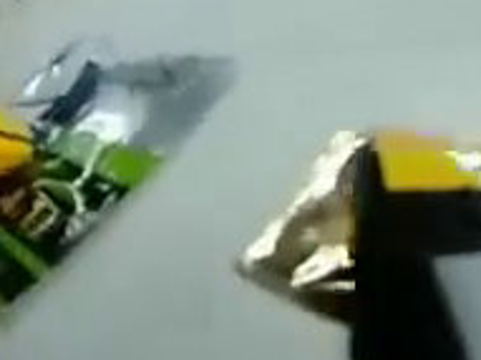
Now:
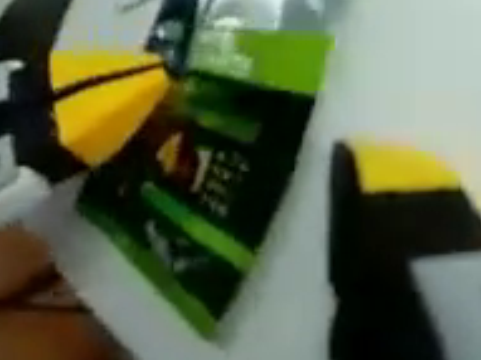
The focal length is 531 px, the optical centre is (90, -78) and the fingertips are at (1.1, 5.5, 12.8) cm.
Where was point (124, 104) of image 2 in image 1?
out of view
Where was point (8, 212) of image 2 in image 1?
out of view
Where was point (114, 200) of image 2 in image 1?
out of view
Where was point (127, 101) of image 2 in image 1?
out of view
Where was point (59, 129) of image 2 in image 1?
out of view
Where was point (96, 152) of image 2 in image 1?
out of view
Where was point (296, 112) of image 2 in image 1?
[114, 195]
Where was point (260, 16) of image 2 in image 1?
[115, 134]
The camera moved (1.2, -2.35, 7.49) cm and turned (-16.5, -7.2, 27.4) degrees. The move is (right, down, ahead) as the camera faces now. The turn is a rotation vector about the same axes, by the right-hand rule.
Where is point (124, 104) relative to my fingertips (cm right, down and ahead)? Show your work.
Match in image 1: out of view, so can't triangulate
Depth ≈ 19.4 cm
Right of the camera ≈ 1.3 cm
Down from the camera ≈ 6.9 cm
From the fingertips = (right, down, depth) − fingertips = (1.3, 6.9, 19.4) − (1.1, 5.5, 12.8) = (0.2, 1.4, 6.6) cm
Between the fingers? no
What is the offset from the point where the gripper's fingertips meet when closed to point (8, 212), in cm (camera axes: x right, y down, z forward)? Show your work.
Match in image 1: out of view, so can't triangulate
Depth ≈ 18.9 cm
Right of the camera ≈ -3.3 cm
Down from the camera ≈ 11.7 cm
From the fingertips = (right, down, depth) − fingertips = (-3.3, 11.7, 18.9) − (1.1, 5.5, 12.8) = (-4.4, 6.2, 6.1) cm
Between the fingers? no
